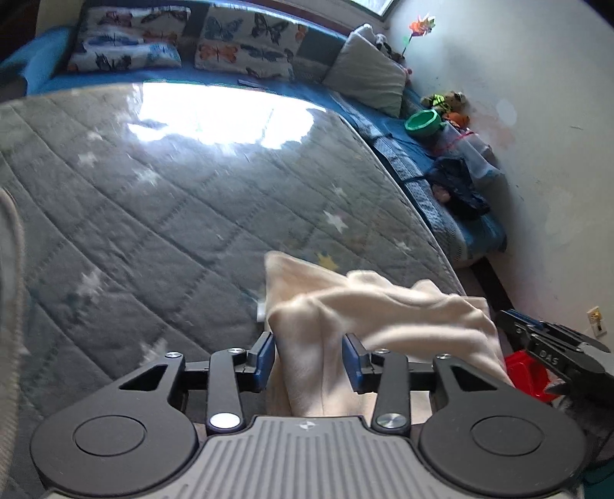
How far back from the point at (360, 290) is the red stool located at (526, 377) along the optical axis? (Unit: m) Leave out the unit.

0.802

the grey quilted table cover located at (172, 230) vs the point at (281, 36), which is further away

point at (281, 36)

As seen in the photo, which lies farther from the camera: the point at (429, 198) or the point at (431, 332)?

point at (429, 198)

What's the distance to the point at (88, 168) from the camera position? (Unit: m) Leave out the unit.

0.200

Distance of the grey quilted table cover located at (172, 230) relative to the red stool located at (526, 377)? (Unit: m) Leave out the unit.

1.545

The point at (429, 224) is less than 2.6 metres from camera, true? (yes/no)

yes

